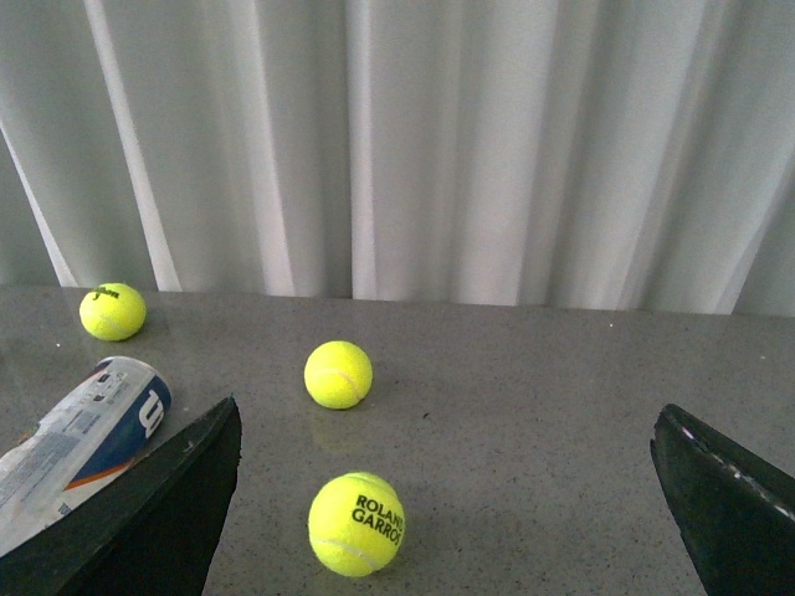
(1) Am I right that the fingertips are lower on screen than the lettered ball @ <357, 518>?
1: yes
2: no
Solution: 2: no
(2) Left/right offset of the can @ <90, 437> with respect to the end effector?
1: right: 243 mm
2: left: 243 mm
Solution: 2: left: 243 mm
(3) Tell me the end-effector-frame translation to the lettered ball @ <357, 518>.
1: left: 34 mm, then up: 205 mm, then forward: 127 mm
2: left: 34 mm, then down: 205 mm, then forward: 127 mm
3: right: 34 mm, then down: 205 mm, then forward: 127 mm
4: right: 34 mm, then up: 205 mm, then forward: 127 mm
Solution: 2: left: 34 mm, then down: 205 mm, then forward: 127 mm
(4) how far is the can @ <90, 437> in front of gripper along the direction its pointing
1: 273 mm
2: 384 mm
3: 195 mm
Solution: 3: 195 mm
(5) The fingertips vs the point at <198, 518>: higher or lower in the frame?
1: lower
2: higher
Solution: 2: higher
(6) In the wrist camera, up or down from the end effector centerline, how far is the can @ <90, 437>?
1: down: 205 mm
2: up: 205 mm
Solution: 1: down: 205 mm
